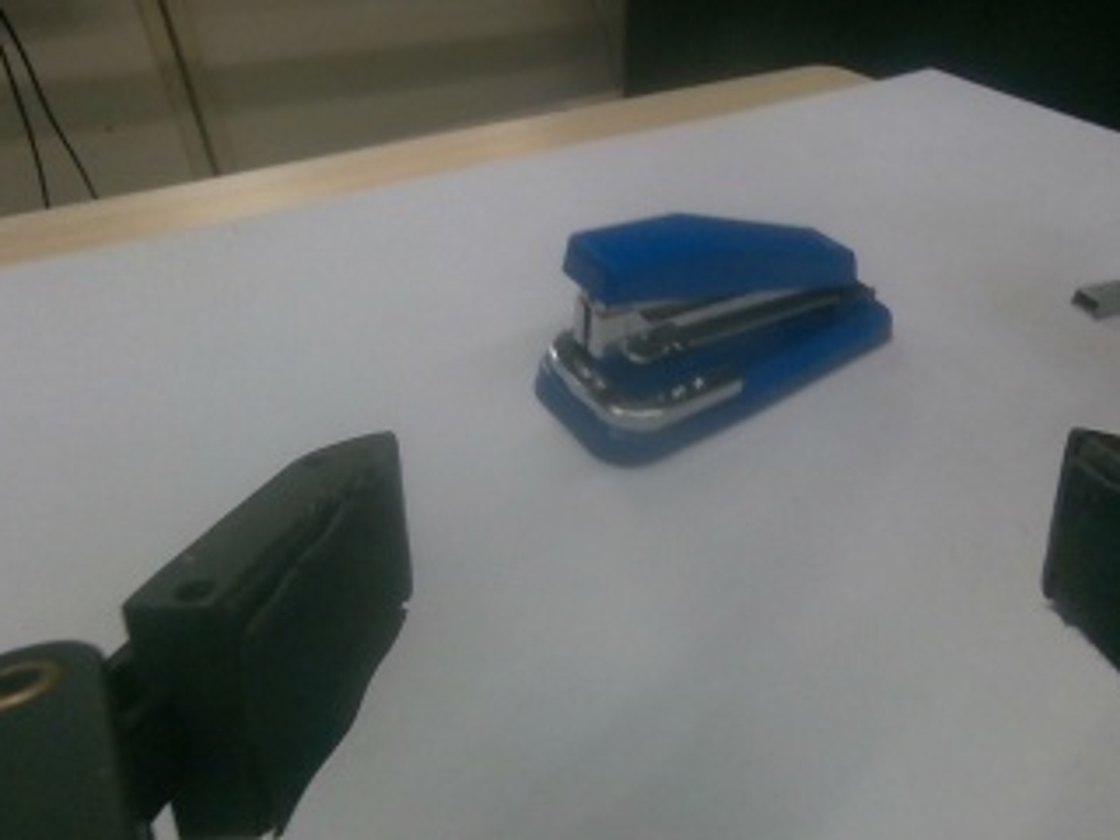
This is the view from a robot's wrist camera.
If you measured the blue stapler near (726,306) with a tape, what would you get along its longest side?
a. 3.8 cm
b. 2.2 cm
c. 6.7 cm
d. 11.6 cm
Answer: d.
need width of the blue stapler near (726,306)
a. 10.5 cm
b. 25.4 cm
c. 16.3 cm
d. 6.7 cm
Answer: d.
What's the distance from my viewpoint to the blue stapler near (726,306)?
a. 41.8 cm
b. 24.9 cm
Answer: b.
